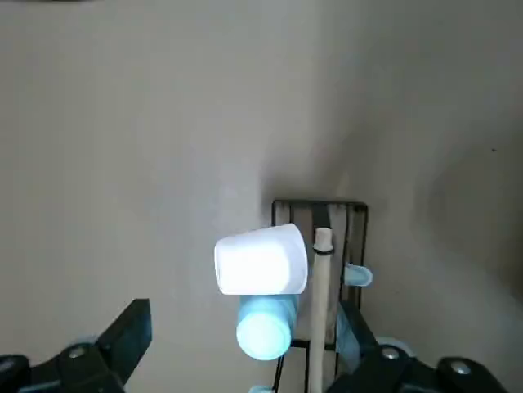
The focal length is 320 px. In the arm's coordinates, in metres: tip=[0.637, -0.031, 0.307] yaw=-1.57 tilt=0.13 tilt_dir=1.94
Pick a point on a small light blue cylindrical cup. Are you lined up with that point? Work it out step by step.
Small light blue cylindrical cup: at (265, 317)
Where the gripper would land: (286, 200)
Error right in the picture: about -0.009 m
Error up in the picture: about -0.092 m
Picture right, in the arm's axes = (cos(yaw), sin(yaw)) = (cos(-1.57), sin(-1.57)) = (0.001, -1.000)
Picture up, in the arm's axes = (-sin(yaw), cos(yaw)) = (1.000, 0.001)
Move = error right * picture right + error up * picture up = -0.009 * (0.001, -1.000) + (-0.092) * (1.000, 0.001) = (-0.092, 0.009) m
Goal = tip + move = (0.637, -0.031) + (-0.092, 0.009) = (0.545, -0.022) m
Distance to move = sqrt((-0.092)^2 + 0.009^2) = 0.092 m
Lined up (within 0.02 m)? 0.092 >= 0.02, so no
